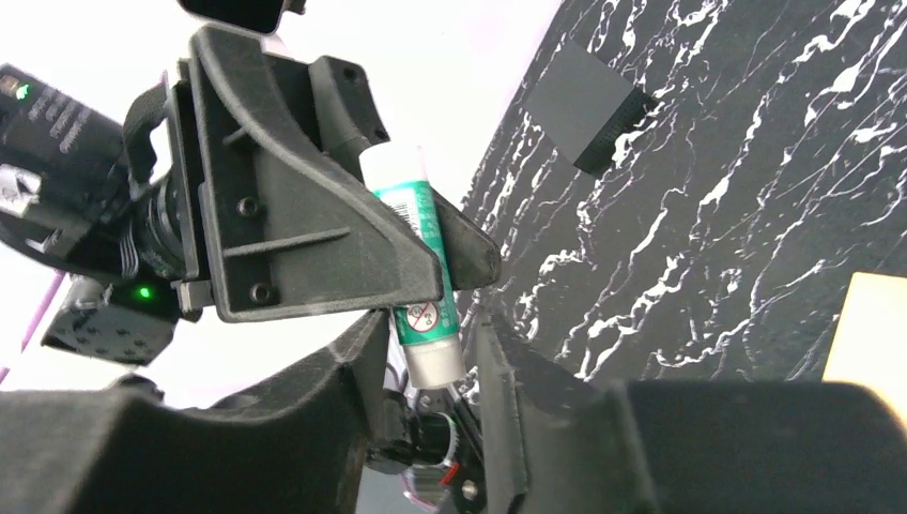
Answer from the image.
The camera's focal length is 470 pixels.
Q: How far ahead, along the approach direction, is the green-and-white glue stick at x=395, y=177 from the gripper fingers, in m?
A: Roughly 0.026 m ahead of the tips.
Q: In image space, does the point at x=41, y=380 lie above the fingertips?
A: No.
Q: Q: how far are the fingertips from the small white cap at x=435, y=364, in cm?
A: I estimate 1.8 cm.
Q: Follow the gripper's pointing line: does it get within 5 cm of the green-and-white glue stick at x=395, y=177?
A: yes
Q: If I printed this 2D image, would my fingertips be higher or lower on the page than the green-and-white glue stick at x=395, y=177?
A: In the 2D image, the fingertips appear lower than the green-and-white glue stick at x=395, y=177.
